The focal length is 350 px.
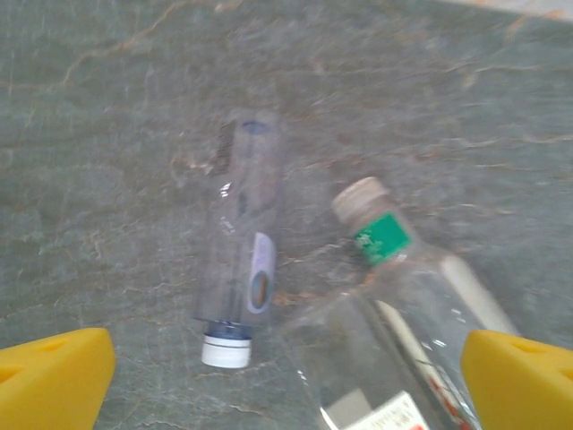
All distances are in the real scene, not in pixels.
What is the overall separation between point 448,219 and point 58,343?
28.3 centimetres

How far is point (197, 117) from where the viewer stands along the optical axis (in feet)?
1.02

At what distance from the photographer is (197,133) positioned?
30.8 centimetres

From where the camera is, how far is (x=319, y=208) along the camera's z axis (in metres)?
0.29

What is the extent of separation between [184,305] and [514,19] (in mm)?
399

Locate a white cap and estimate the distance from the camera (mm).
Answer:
[226, 352], 229 mm

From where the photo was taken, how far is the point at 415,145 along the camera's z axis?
0.30 metres

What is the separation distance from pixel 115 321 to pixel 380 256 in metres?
0.21

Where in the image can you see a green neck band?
(383, 237)

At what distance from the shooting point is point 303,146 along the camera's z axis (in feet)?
1.00

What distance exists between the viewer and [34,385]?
0.219ft

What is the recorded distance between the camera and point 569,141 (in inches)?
12.03

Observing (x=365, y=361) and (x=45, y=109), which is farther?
(x=45, y=109)

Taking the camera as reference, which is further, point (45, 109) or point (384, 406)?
point (45, 109)

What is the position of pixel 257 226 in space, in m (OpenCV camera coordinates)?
(-0.017, 0.007, 0.244)

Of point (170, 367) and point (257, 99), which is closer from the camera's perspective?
point (170, 367)

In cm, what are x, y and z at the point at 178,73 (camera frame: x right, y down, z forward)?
(-9.5, -13.1, 32.2)

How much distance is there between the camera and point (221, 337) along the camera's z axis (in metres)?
0.23
